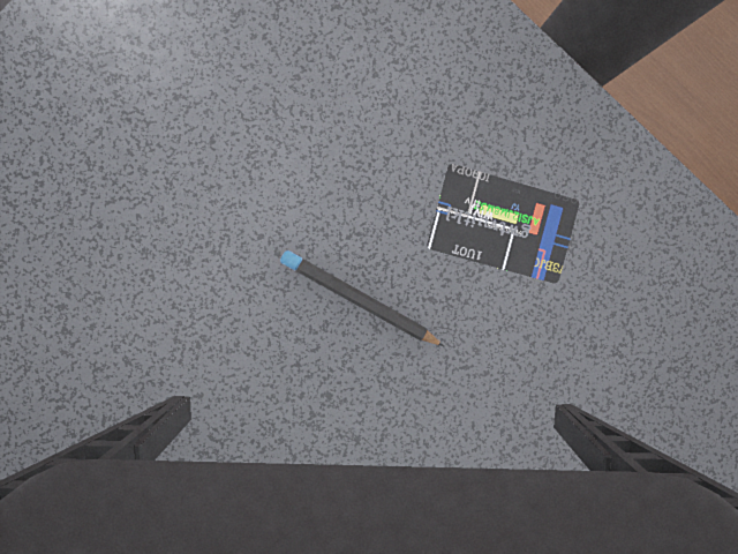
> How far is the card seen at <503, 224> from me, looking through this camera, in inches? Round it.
10 in.
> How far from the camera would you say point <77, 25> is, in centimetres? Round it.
The camera is 23 cm from point <77, 25>.
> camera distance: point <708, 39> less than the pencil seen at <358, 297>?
Nope.
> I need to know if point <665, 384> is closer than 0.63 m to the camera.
Yep.
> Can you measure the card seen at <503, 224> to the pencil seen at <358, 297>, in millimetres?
Somewhere around 100 mm.
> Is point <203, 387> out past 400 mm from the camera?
Nope.
